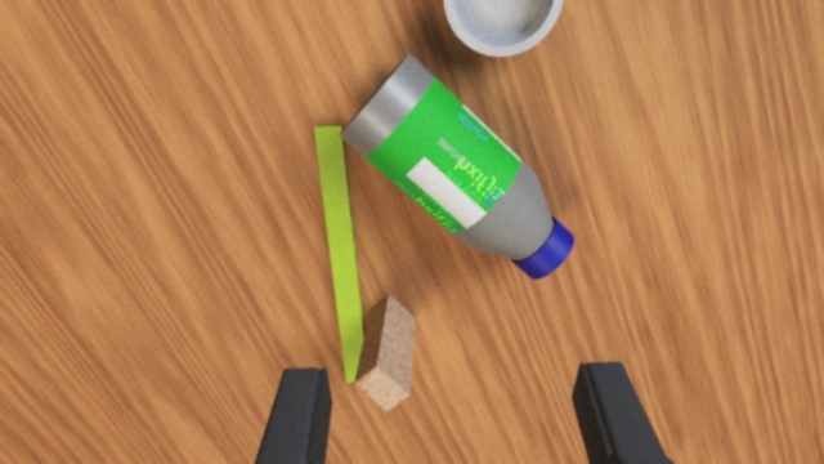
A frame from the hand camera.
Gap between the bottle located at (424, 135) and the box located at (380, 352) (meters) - 0.059 m
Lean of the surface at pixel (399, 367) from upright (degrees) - 0 degrees
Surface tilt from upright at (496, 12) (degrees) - 90 degrees
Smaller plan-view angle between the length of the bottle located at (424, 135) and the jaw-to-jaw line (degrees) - 44 degrees
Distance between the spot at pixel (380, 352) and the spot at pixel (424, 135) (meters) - 0.105 m
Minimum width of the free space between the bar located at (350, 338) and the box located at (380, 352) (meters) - 0.005 m
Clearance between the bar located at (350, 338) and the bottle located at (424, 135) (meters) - 0.009 m
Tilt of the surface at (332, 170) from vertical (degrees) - 90 degrees
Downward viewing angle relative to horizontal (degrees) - 66 degrees
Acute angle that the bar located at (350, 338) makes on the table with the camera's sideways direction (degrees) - 87 degrees
